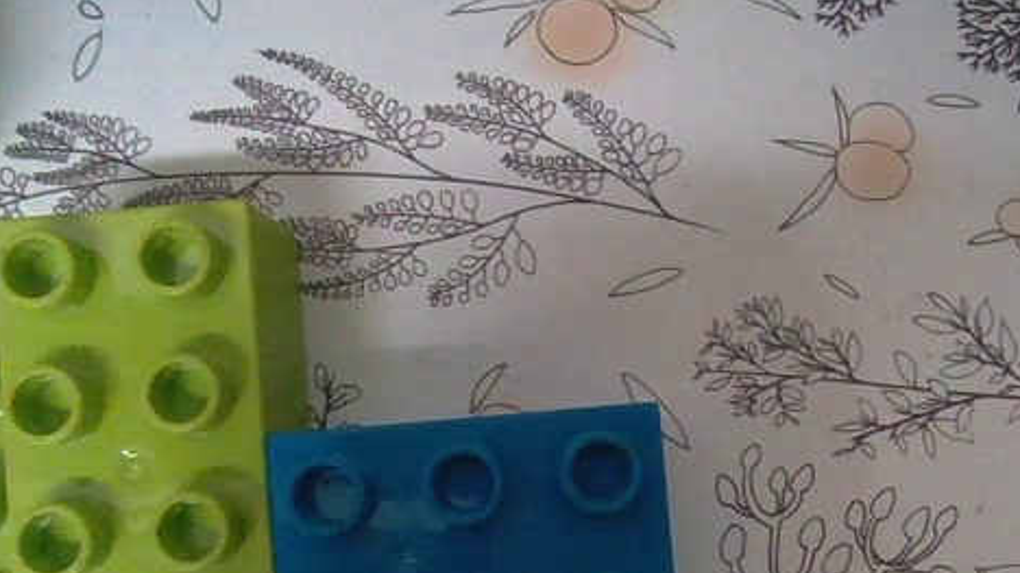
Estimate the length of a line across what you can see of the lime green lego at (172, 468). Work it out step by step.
True size ≈ 3.0 cm
Endpoints: (7, 478), (264, 463)
Apparent size = √((264 - 7)² + (478 - 463)²) = 257 px
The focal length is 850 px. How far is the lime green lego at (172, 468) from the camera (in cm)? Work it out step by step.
Distance from the camera = focal length × true size / apparent size = 850 × 3.0 / 257 = 9.9 cm
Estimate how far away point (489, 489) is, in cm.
10.1
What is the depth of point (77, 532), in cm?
10.0
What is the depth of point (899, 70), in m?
0.125
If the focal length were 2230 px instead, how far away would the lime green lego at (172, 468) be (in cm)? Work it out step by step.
Distance from the camera = focal length × true size / apparent size = 2230 × 3.0 / 257 = 26.0 cm
